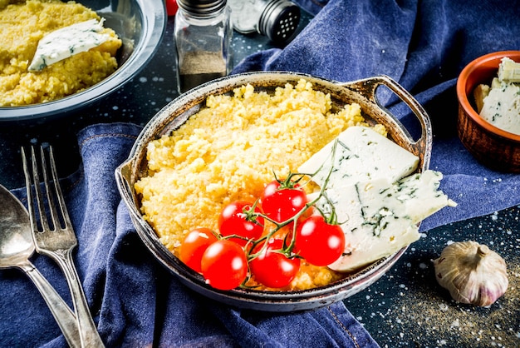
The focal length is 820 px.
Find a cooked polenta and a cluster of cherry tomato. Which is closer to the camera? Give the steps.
Cooked polenta: pixel (237, 157), depth: about 59.5 cm
Cluster of cherry tomato: pixel (264, 245), depth: about 52.0 cm
Depths: 52.0 < 59.5
Closer: cluster of cherry tomato
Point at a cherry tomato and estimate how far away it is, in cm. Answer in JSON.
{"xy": [224, 265], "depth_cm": 50.2}
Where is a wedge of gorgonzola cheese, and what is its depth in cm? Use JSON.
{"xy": [373, 195], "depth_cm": 56.1}
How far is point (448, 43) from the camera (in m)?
0.780
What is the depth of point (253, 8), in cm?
77.8
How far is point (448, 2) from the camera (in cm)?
77.0
